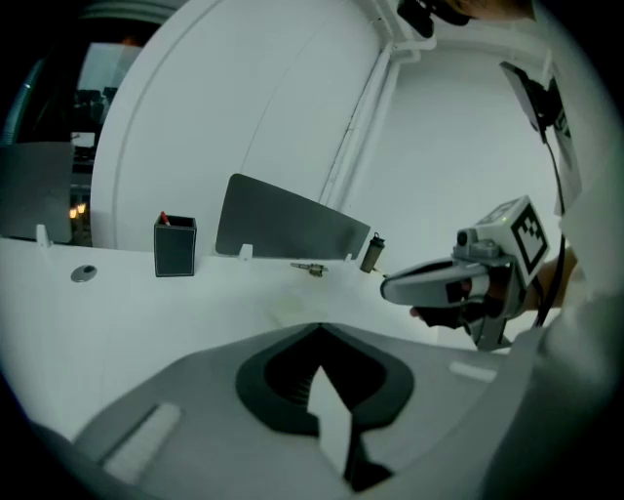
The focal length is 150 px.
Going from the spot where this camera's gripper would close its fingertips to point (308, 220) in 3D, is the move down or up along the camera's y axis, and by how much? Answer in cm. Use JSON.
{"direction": "up", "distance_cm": 16.6}

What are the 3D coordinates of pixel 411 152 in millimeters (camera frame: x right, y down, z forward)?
(663, -655, 775)

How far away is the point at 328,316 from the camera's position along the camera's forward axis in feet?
1.130

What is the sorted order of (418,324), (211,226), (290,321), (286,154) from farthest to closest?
1. (286,154)
2. (211,226)
3. (418,324)
4. (290,321)

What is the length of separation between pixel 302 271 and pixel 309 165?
1.903 feet

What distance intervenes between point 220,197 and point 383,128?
1.214 m

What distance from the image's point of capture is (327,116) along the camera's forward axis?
2.139ft

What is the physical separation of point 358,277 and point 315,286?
1.003 ft

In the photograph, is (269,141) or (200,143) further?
(269,141)

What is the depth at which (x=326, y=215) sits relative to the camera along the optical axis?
0.588 m

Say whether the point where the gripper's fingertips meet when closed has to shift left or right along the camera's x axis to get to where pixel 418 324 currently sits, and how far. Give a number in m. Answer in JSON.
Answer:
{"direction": "right", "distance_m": 0.378}

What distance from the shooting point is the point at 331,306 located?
0.392 m

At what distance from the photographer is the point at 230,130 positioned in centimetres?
41.9

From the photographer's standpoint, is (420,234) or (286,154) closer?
(286,154)

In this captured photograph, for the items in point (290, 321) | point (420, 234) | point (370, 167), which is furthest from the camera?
point (370, 167)

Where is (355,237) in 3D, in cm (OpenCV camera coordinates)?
(23.6, -6.9, 80.7)

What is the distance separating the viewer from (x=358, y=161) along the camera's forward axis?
0.938 m

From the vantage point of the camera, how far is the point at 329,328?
96mm

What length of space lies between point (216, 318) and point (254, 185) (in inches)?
13.17

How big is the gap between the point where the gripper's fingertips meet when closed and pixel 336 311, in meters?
0.297

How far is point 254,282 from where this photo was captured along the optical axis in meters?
0.366

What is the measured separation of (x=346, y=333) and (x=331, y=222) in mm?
573

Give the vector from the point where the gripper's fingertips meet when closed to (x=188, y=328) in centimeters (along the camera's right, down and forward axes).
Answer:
(-20.5, 7.1, 6.6)

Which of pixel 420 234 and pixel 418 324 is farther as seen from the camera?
pixel 420 234

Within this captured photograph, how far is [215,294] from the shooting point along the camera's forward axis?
0.886ft

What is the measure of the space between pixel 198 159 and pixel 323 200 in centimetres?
66.6

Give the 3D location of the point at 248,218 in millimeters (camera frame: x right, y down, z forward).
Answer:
(-187, -92, 399)
